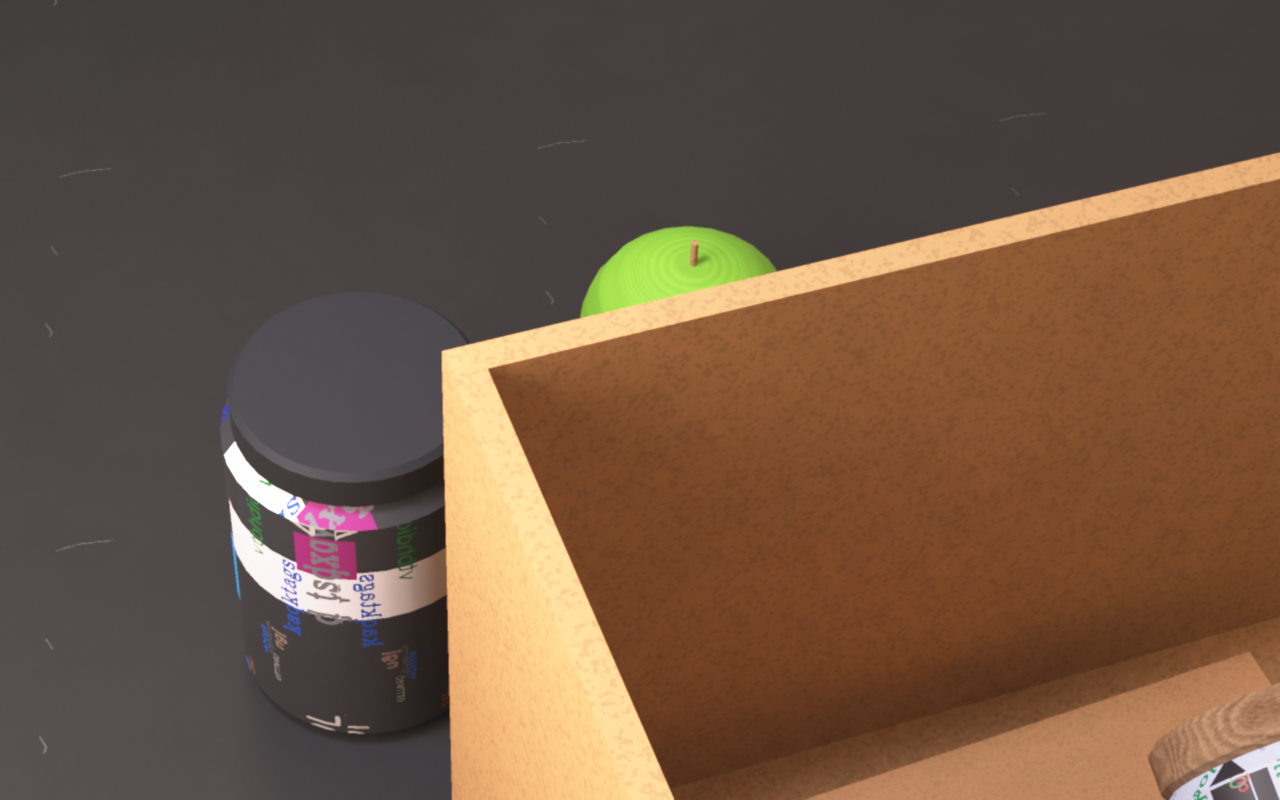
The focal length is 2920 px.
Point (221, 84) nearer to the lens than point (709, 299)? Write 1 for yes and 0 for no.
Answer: 0
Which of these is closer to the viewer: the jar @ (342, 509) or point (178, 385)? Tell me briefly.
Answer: The jar @ (342, 509) is in front.
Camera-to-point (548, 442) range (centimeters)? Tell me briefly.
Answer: I'd say 77.1cm.
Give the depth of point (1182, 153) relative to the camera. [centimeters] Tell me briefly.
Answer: Roughly 112.3cm from the viewpoint.
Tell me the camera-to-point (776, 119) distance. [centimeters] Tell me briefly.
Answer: I'd estimate 112.8cm.
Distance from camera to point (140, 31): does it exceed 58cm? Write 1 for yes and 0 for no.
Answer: 1
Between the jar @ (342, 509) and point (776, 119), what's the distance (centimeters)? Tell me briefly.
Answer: It's about 34.3cm.
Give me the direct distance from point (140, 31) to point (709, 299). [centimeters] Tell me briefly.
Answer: Just about 46.0cm.
